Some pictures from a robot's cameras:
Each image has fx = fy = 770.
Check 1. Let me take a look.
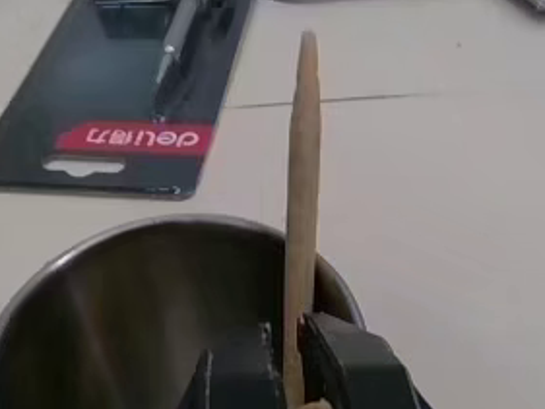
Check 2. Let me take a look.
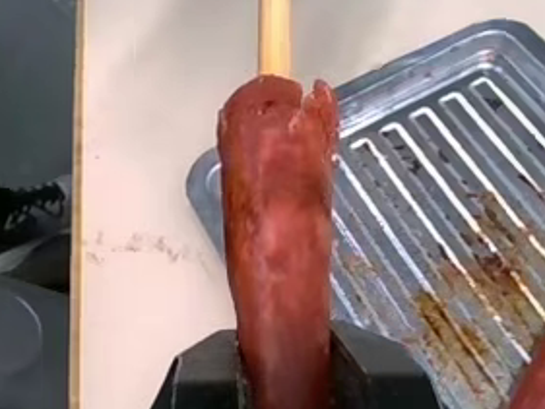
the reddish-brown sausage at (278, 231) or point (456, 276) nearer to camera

reddish-brown sausage at (278, 231)

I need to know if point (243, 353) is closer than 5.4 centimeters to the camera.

No

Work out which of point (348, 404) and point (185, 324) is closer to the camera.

point (348, 404)

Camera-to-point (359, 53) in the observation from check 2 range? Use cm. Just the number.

30.3

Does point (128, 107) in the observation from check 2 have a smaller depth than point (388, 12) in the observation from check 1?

Yes

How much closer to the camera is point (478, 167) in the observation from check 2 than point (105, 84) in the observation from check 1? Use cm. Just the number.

8.7

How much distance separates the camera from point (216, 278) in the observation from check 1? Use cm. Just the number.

16.0

